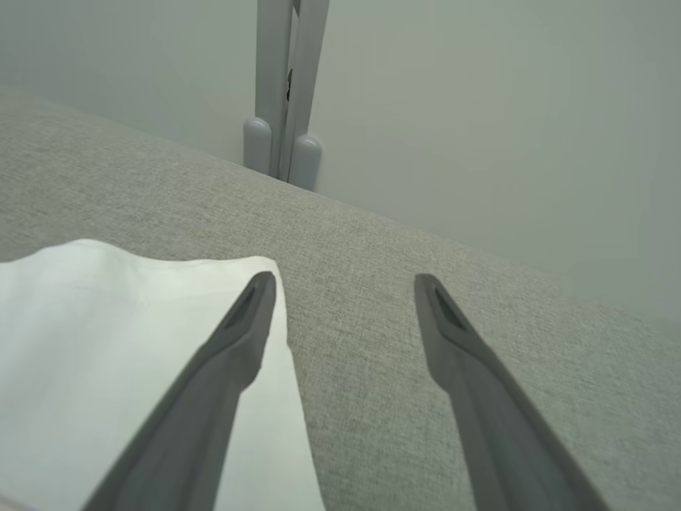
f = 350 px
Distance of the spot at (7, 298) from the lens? 0.126 meters
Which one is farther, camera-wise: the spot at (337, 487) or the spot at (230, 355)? The spot at (337, 487)
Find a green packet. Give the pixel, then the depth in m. Not in frame
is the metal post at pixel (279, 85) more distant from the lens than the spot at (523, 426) Yes
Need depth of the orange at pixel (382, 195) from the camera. Not found
